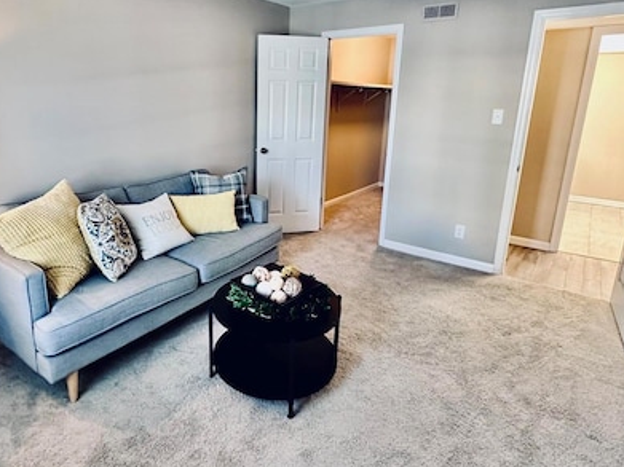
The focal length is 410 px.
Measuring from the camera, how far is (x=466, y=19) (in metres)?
3.48

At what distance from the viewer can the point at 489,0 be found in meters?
3.36

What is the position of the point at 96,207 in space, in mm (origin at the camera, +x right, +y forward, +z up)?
(-1287, 2301, 154)

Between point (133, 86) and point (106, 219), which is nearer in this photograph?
point (106, 219)

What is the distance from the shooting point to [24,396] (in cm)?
199

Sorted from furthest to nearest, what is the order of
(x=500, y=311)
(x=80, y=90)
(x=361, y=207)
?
(x=361, y=207) > (x=500, y=311) > (x=80, y=90)

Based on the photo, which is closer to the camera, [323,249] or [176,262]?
[176,262]

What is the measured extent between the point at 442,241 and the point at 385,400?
7.06 feet

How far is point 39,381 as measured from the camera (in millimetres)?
2091

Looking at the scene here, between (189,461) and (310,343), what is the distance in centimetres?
94

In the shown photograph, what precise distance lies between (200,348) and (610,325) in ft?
9.00

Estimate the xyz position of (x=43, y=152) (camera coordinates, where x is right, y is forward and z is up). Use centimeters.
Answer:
(-174, 243, 53)

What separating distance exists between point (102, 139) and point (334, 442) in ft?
7.86

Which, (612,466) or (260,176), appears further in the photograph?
(260,176)

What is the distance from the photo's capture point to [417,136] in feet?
12.9

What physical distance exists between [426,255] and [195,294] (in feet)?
7.89

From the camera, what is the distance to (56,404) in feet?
6.46

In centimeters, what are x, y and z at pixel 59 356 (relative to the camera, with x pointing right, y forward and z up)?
(-120, 187, -58)

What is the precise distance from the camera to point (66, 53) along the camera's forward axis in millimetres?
2409

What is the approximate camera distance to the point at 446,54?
3633 mm

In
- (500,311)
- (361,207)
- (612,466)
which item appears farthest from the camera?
(361,207)

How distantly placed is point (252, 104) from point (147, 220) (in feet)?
6.63

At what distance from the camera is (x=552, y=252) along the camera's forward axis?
456cm
